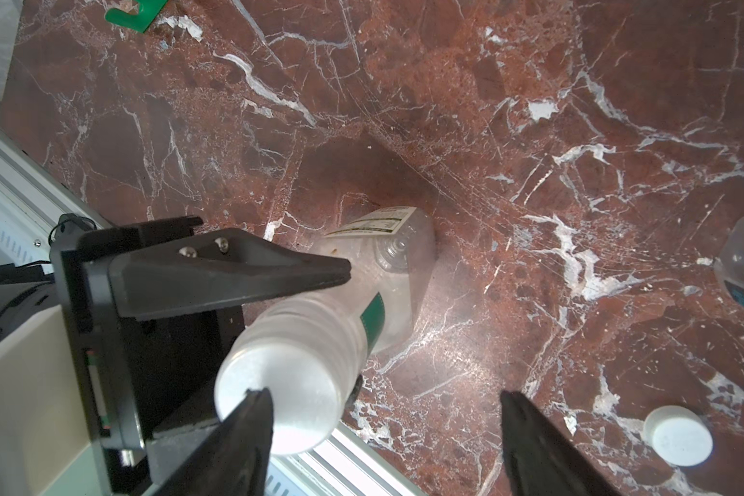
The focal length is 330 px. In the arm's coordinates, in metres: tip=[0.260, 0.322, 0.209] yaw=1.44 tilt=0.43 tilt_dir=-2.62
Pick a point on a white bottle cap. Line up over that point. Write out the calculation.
White bottle cap: pixel (676, 431)
Spot straight below the gripper: (446, 249)
Error right in the image ≈ 0.179 m
Error up in the image ≈ -0.120 m
Image right, in the arm's axes = (cos(yaw), sin(yaw)) = (cos(1.44), sin(1.44)) = (0.130, 0.991)
Image up, in the arm's axes = (-sin(yaw), cos(yaw)) = (-0.991, 0.130)
Move = error right · image right + error up · image up = 0.179 · (0.130, 0.991) + (-0.120) · (-0.991, 0.130) = (0.142, 0.162) m
New position = tip + move = (0.260, 0.322) + (0.142, 0.162) = (0.402, 0.484) m
Length of the move = √(0.142² + 0.162²) = 0.215 m
Lined up before moving (within 0.02 m)? 0.215 ≥ 0.02, so no
